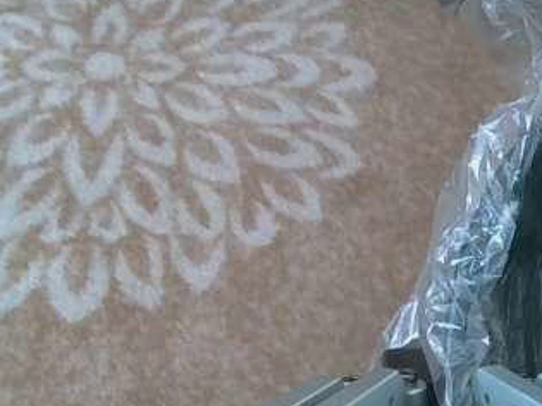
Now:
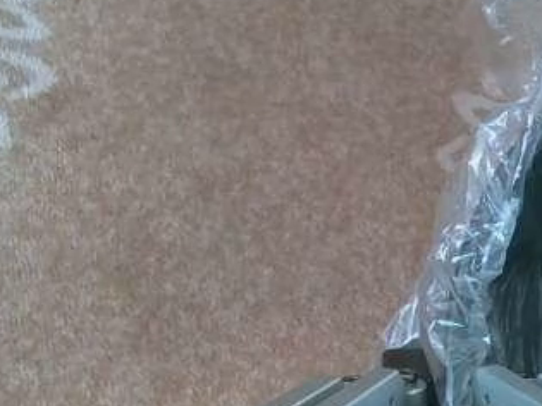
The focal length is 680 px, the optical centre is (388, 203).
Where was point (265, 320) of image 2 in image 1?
out of view
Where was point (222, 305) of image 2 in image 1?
hidden
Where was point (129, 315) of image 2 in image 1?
hidden
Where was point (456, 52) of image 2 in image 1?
out of view
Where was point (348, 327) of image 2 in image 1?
out of view
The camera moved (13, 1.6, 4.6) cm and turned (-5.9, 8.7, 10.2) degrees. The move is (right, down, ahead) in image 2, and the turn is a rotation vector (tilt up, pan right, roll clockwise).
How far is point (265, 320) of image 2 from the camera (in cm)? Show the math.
In image 1: out of view, so can't triangulate
Depth by eye ≈ 46.1 cm
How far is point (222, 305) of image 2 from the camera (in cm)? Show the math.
In image 1: hidden, so can't triangulate
Depth by eye ≈ 45.9 cm
